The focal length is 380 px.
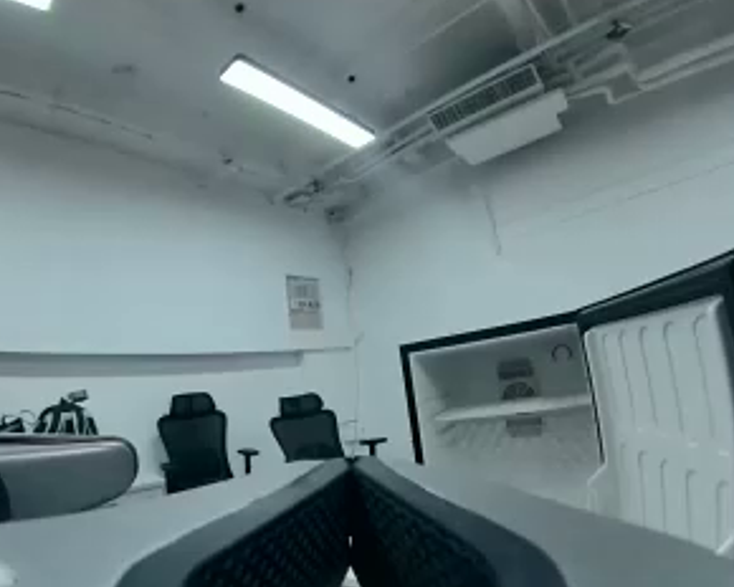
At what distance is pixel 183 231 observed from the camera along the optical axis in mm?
2992

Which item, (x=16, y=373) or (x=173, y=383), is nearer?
(x=16, y=373)

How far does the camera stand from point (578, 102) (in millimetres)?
2768

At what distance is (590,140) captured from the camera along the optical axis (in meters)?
2.725

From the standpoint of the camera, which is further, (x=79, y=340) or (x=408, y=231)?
(x=408, y=231)

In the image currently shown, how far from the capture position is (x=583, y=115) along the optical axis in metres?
2.750

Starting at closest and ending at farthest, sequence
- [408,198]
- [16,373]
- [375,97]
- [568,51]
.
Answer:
[16,373] → [568,51] → [375,97] → [408,198]

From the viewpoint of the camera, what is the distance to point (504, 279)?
3212 mm

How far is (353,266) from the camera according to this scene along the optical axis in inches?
170.94

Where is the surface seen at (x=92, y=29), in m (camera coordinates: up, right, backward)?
(1.650, -1.727, -1.779)

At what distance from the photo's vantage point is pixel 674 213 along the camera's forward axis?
2.354 meters

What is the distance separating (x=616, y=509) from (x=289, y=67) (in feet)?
9.994

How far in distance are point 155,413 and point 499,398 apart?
2.588 meters

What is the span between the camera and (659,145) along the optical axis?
239.3cm

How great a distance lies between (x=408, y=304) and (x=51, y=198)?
3.226 metres

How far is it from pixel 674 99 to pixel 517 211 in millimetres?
1574

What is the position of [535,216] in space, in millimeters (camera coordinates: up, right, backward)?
(645, 1424, -3042)

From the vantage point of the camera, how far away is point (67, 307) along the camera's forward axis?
2.217 metres

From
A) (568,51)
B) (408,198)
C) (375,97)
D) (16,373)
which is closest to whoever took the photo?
(16,373)

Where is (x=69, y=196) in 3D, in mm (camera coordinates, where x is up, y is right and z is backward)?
(695, -2168, -2316)

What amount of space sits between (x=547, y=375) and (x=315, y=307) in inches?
126.69

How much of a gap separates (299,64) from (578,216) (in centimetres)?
246.7
